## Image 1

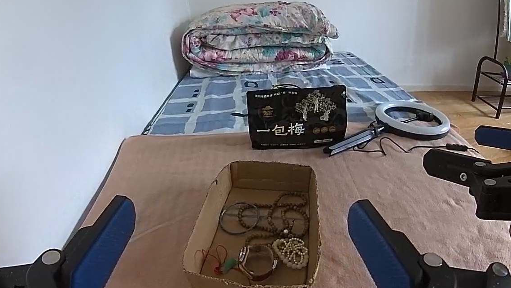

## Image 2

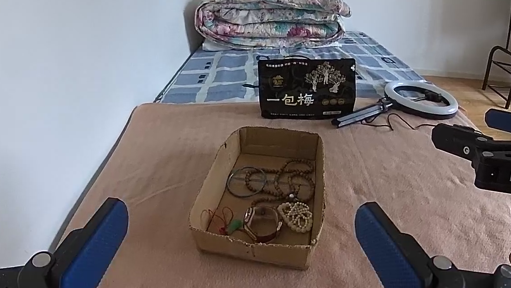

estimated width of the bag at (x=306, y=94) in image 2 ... 151 millimetres
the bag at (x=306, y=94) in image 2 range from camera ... 639 millimetres
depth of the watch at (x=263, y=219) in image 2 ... 402 millimetres
